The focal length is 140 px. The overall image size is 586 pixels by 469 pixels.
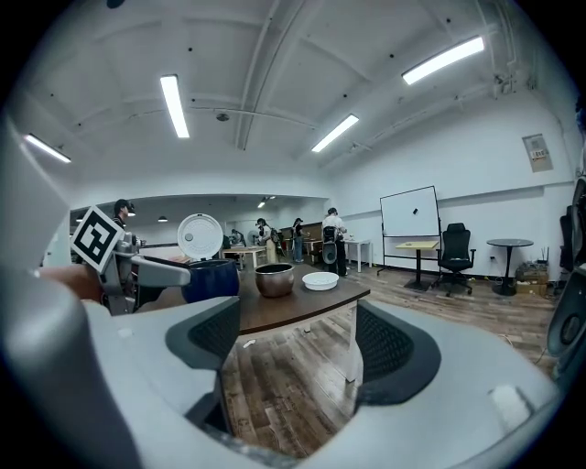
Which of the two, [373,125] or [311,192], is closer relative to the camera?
[373,125]

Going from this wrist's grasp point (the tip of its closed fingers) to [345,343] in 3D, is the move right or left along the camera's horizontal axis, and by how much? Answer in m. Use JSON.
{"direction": "right", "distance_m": 0.466}

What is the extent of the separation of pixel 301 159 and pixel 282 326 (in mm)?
4293

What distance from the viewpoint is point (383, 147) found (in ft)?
8.631

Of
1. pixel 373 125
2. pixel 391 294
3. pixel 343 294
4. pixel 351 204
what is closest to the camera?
pixel 343 294

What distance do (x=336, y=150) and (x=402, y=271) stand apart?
137.00 inches

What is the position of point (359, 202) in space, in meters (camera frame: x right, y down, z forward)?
(1.702, -0.791, 3.498)

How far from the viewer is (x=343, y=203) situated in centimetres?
399.7

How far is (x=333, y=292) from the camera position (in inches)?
26.64

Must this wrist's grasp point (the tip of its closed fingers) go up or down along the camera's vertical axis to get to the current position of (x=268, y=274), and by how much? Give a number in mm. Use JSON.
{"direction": "down", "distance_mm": 155}

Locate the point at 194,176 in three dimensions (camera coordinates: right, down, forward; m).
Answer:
(-2.344, -1.290, 2.643)

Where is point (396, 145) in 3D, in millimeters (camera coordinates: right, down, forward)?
(2194, -1915, 2351)

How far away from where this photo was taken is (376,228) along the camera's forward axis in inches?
124.14

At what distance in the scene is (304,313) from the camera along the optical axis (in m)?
0.512

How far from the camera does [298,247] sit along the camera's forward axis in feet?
15.732

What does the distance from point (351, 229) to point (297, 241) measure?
1.855m

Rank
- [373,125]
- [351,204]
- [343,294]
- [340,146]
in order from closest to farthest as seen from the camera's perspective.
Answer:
1. [343,294]
2. [373,125]
3. [340,146]
4. [351,204]

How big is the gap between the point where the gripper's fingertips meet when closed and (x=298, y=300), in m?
0.584

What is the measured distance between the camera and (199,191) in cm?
269.8

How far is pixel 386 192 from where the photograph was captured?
109.08 inches

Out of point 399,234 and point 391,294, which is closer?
point 391,294

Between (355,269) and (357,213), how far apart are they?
150.8cm

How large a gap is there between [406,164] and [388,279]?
239.5 cm

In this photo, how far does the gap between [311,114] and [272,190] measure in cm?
199.3

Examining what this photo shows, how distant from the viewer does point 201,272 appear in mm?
495

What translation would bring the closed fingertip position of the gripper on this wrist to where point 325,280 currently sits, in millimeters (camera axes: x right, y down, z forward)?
(192, 253, 728)

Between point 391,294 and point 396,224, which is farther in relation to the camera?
point 396,224
